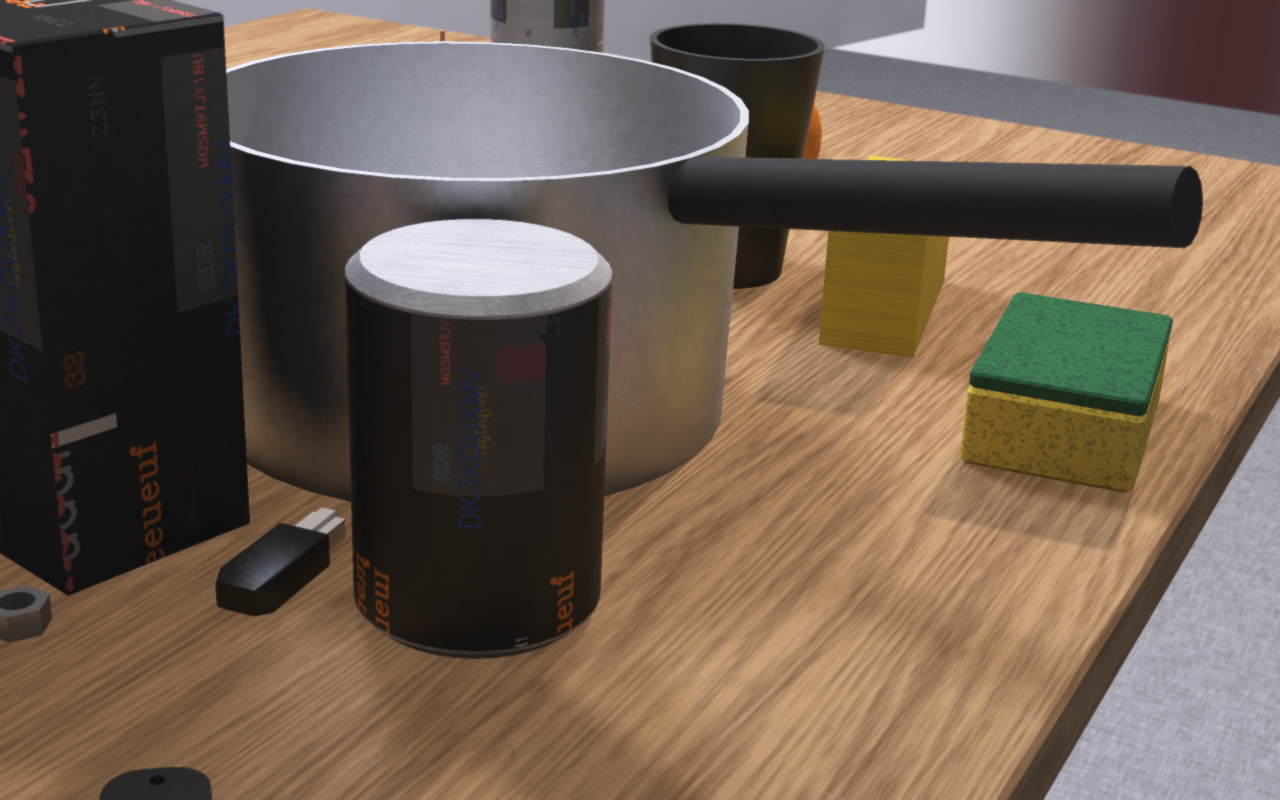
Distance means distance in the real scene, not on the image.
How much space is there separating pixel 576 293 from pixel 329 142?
10.73 inches

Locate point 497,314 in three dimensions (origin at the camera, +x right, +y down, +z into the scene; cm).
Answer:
(-3.7, -2.2, 45.9)

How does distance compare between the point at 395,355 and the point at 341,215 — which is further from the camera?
the point at 341,215

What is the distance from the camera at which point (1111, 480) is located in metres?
0.62

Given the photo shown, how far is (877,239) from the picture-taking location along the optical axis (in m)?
0.72

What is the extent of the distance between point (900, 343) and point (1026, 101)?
14.071ft

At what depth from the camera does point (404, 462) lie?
47.9 cm

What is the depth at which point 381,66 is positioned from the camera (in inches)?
28.04

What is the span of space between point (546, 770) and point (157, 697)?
11.0 centimetres

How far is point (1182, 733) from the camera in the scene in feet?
6.61

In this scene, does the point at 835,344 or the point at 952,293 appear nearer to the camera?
the point at 835,344

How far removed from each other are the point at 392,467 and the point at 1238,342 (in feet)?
1.42

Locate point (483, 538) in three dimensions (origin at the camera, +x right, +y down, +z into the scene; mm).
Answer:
(-43, 38, 484)

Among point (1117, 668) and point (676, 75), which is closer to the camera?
point (1117, 668)

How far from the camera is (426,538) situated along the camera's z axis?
19.13 inches

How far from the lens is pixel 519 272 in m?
0.48

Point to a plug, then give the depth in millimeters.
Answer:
(279, 564), 525 millimeters

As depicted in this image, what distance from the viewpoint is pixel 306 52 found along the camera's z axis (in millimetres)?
692

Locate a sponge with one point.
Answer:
(1067, 391)
